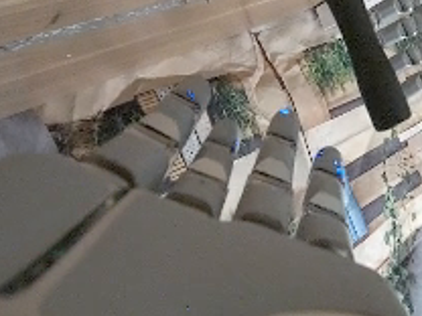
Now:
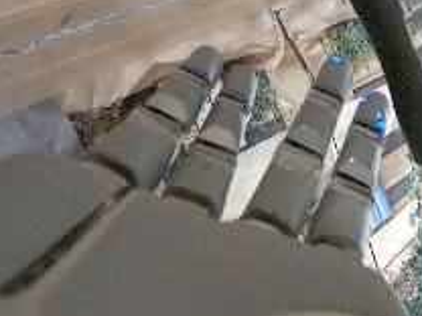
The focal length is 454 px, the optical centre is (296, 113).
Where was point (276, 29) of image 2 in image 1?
[256, 49]
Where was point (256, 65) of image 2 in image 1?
[236, 84]
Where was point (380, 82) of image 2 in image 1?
[356, 101]
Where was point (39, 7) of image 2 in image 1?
[33, 1]
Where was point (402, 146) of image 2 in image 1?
[377, 166]
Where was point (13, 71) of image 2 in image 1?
out of view
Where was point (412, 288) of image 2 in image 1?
hidden
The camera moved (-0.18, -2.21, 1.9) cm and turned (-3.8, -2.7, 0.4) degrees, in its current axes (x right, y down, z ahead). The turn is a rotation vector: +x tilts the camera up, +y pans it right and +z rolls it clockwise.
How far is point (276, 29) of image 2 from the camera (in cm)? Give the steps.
Same point in image 1: (256, 49)
Lens distortion: small, but non-square pixels can throw off triangulation
Depth by eye ~ 72.1 cm
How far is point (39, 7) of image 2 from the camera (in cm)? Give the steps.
Same point in image 1: (33, 1)
Lens distortion: small, but non-square pixels can throw off triangulation
Depth by eye ~ 22.7 cm
